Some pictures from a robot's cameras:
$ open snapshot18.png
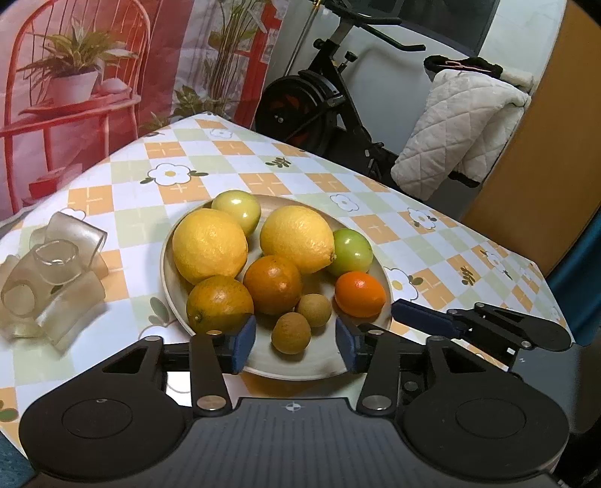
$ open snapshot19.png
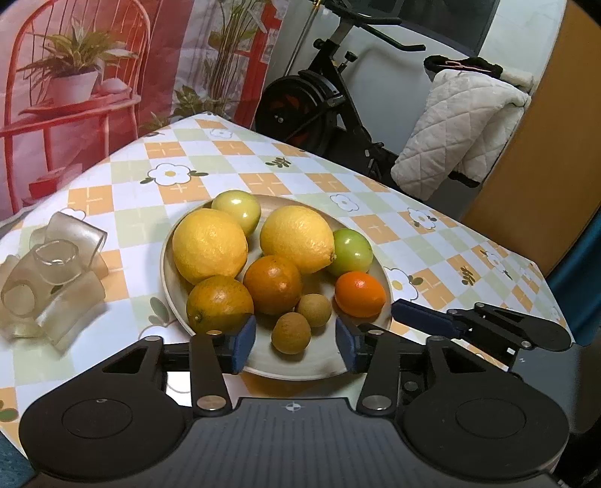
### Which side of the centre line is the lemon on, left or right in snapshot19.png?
Left.

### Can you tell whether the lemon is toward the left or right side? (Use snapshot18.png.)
Left.

